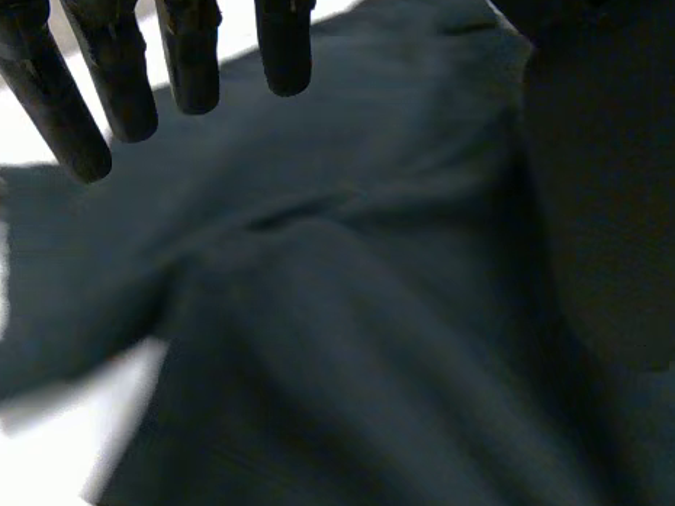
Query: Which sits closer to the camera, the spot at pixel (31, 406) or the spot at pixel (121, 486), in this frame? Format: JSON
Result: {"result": "spot at pixel (121, 486)"}
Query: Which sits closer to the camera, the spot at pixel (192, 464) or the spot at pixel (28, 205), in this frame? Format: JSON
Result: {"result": "spot at pixel (192, 464)"}
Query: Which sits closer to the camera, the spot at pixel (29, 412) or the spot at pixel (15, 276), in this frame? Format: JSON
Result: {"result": "spot at pixel (29, 412)"}
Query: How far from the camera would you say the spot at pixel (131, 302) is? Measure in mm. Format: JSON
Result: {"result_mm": 299}
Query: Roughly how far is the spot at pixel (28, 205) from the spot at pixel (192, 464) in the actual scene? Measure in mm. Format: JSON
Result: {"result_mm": 242}
